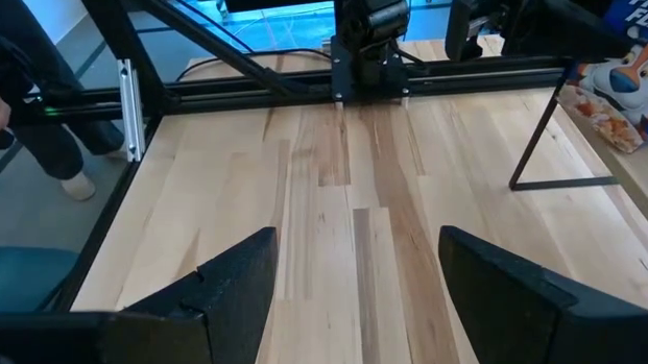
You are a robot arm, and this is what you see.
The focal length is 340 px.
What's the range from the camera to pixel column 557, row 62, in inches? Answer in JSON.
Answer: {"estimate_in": 22.2}
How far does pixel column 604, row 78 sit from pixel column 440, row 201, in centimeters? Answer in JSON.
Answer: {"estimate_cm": 20.7}
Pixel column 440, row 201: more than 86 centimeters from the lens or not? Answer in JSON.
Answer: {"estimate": false}
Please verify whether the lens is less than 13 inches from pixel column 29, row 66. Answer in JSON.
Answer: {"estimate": false}
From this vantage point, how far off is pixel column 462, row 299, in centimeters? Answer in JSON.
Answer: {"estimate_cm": 8.9}
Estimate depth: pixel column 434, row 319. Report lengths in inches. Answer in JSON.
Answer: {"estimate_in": 13.0}
